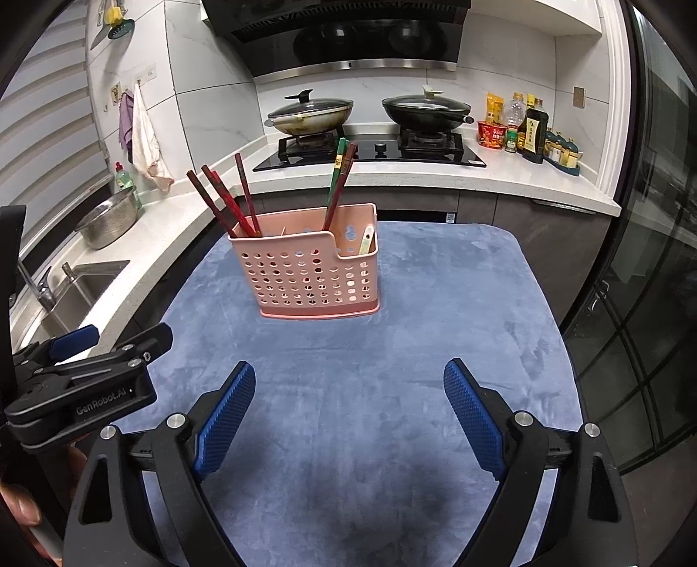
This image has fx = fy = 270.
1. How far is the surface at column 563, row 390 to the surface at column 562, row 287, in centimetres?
82.7 centimetres
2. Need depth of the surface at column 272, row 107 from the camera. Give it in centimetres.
104.2 centimetres
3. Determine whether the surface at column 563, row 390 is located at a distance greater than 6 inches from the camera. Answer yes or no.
Yes
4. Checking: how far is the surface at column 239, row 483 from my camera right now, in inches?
9.2 inches
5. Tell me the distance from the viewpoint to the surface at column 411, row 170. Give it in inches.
26.5 inches
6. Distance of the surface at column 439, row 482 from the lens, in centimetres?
22.1 centimetres
